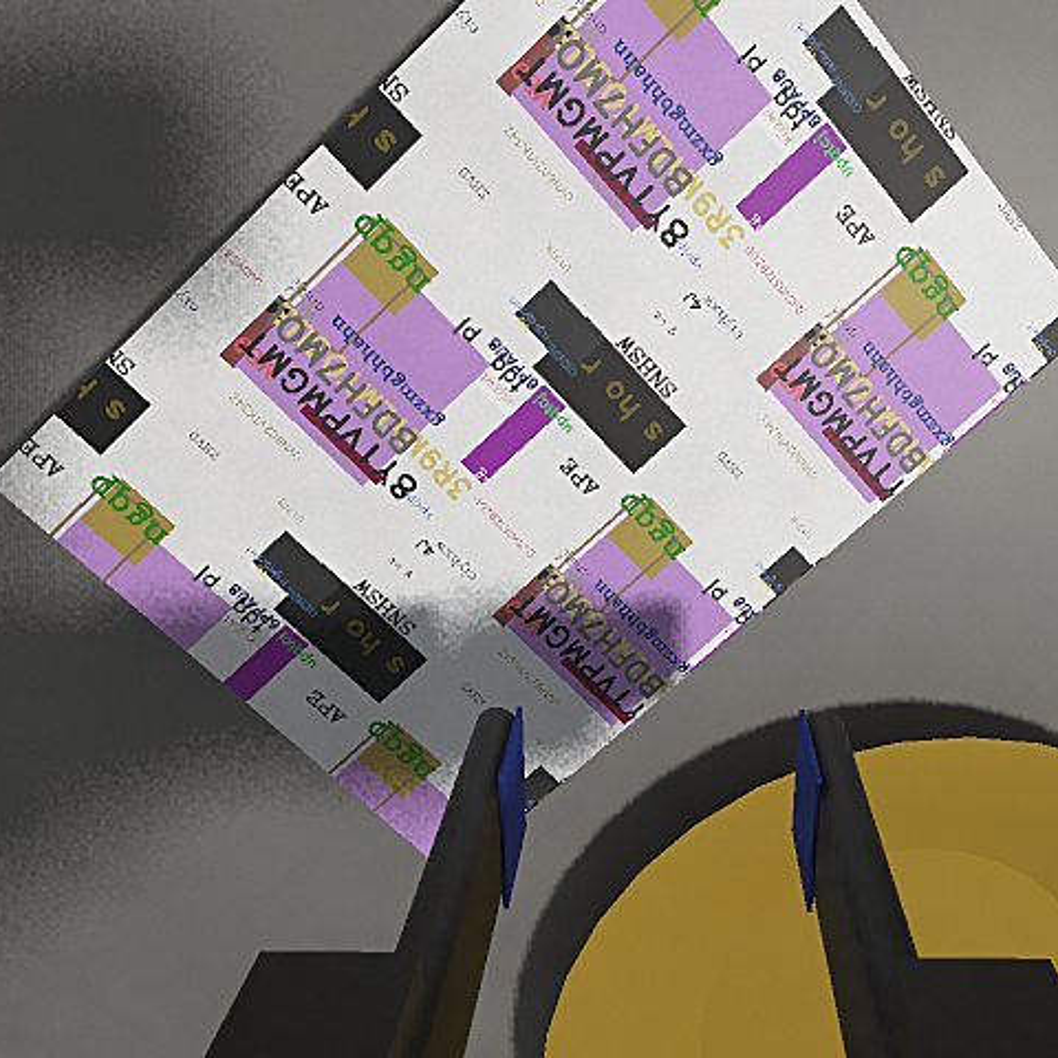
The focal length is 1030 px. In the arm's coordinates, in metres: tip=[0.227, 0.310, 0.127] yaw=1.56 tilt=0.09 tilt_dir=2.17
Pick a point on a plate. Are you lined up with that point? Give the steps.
Plate: at (968, 889)
Spot straight below the gripper: (642, 639)
Offset right in the picture ~ 0.088 m
Offset up in the picture ~ -0.078 m
Picture right, in the arm's axes = (cos(yaw), sin(yaw)) = (cos(1.56), sin(1.56)) = (0.011, 1.000)
Picture up, in the arm's axes = (-sin(yaw), cos(yaw)) = (-1.000, 0.011)
Move = offset right * picture right + offset up * picture up = 0.088 * (0.011, 1.000) + (-0.078) * (-1.000, 0.011) = (0.079, 0.087) m
New position = tip + move = (0.227, 0.310) + (0.079, 0.087) = (0.306, 0.397) m
Length of the move = sqrt(0.079**2 + 0.087**2) = 0.118 m
Lined up (within 0.02 m)? 0.118 >= 0.02, so no
